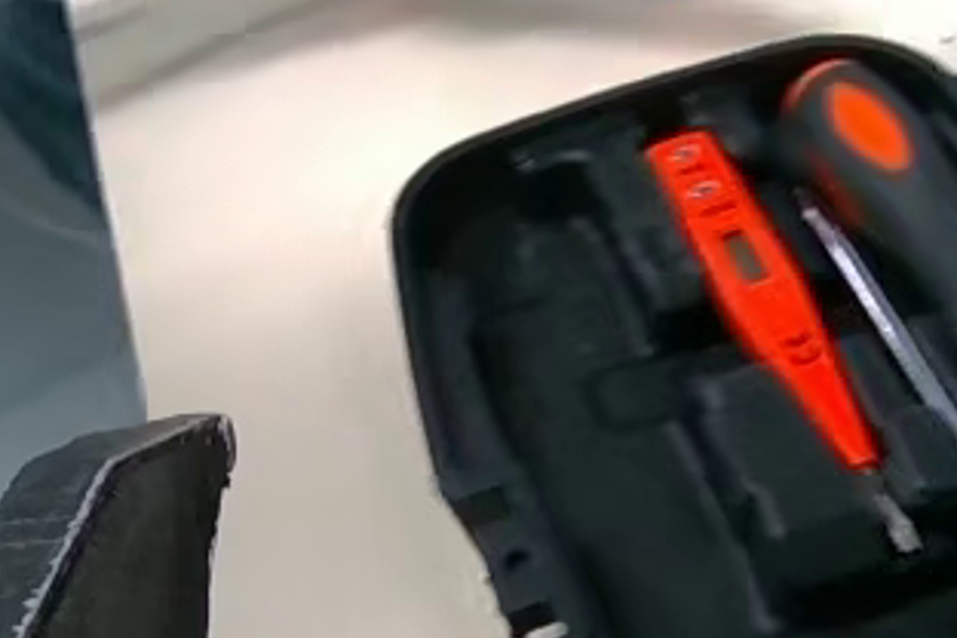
For the screwdriver at (762, 289), is its width over 8.8mm? Return a boolean.
true
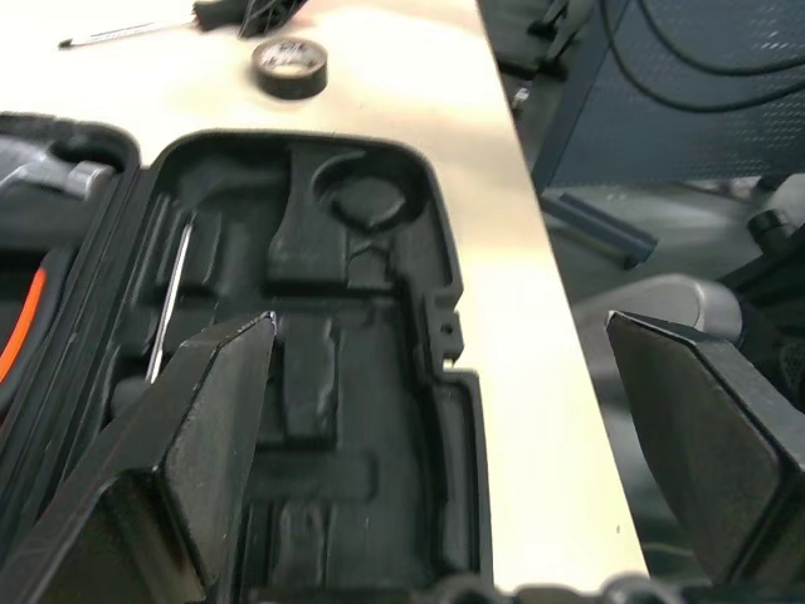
For the tape roll, is its width over 30mm? Return a boolean.
true
